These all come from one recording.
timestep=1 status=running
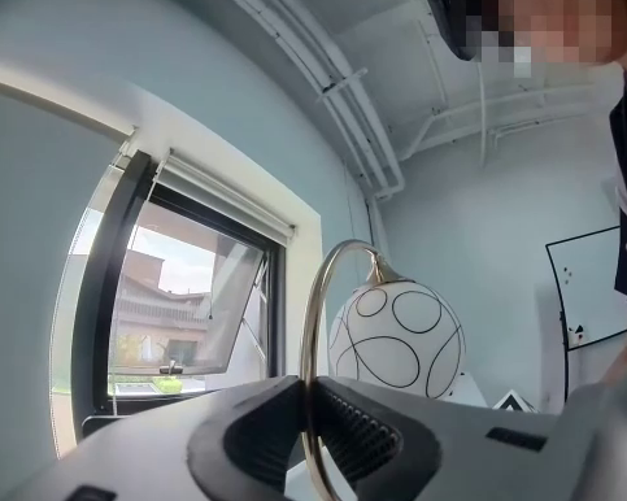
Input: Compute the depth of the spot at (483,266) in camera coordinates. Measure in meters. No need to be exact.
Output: About 1.66 meters.
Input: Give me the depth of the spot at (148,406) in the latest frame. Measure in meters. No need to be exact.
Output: About 0.37 meters.
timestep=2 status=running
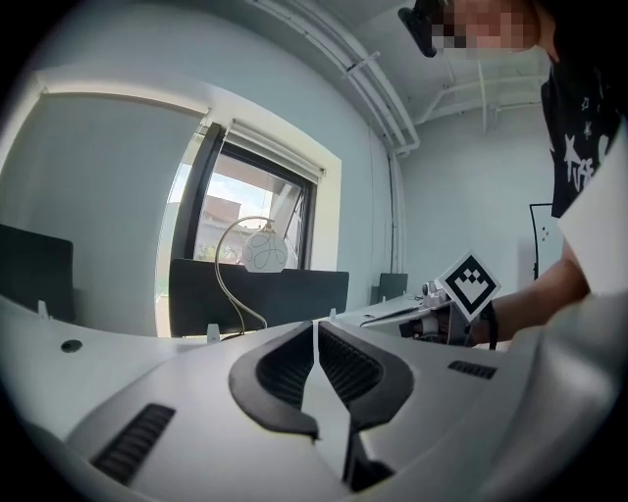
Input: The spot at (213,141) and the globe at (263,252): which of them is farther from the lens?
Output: The spot at (213,141).
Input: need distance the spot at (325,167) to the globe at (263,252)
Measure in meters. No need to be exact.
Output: About 0.95 meters.
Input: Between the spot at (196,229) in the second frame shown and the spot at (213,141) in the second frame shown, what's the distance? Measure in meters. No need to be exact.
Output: About 0.48 meters.
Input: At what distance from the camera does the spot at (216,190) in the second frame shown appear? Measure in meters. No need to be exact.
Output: About 0.72 meters.
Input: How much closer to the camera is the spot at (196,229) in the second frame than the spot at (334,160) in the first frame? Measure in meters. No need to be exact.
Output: 1.10 meters.
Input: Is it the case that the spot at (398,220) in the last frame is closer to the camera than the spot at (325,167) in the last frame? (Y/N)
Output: N.
